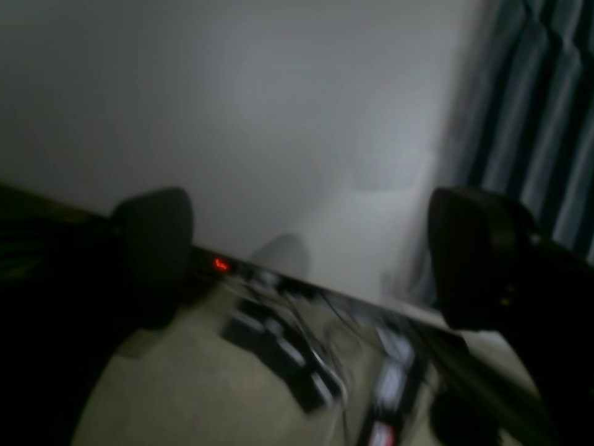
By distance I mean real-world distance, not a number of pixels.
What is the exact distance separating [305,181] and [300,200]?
12 mm

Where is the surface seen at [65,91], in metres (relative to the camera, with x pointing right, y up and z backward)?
(-0.129, 0.074, -0.196)

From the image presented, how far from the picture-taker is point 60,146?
197 millimetres

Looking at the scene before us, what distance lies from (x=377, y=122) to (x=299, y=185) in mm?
59

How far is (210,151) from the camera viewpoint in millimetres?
196

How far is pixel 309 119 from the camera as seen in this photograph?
0.20m

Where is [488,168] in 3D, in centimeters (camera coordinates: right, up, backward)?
(11.6, 3.3, -19.6)

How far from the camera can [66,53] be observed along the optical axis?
19.6 cm

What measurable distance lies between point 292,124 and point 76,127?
122 millimetres

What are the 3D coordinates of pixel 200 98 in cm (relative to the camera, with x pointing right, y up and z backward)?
(-5.4, 7.1, -19.6)

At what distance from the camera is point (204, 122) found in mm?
196

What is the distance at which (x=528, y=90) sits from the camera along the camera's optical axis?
0.20 meters

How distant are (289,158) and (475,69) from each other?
12.4 cm

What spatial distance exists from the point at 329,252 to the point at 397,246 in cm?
4.1

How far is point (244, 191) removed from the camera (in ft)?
0.64

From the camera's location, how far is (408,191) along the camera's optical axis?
0.20 m

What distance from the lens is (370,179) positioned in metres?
0.20

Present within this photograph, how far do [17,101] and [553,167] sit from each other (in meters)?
0.32
